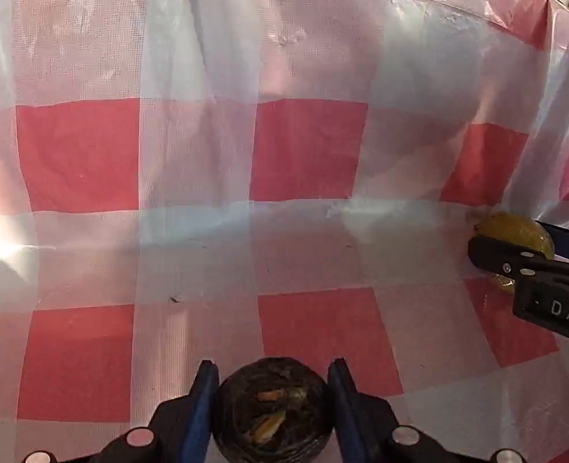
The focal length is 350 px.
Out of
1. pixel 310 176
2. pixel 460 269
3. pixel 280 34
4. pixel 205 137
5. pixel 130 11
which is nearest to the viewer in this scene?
pixel 130 11

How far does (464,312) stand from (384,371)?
68mm

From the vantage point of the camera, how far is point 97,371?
0.135 meters

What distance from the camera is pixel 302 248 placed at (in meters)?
0.195

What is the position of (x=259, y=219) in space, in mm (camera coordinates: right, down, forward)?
(-13, -6, 189)

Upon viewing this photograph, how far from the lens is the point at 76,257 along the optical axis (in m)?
0.161

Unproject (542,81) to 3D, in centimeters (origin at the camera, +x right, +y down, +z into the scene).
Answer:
(15.1, -9.5, 15.4)

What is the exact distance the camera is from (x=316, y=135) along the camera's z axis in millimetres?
164

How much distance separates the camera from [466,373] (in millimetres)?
158

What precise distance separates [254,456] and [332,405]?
0.096 ft

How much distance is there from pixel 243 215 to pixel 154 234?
4.7cm

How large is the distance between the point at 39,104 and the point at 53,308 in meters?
0.102

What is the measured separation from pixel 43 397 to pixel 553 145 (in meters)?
0.325

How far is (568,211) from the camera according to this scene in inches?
8.21

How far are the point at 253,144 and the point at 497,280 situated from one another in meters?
0.174

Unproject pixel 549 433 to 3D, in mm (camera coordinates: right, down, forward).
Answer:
(154, 107, 135)

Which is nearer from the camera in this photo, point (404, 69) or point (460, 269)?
point (404, 69)

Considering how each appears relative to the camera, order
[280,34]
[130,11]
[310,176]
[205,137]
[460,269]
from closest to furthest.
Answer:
[130,11], [280,34], [205,137], [310,176], [460,269]

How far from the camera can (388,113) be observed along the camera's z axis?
6.35 inches

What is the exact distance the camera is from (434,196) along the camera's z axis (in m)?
0.199

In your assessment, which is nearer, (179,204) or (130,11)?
(130,11)

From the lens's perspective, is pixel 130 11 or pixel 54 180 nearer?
pixel 130 11

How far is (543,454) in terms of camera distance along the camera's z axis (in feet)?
0.416
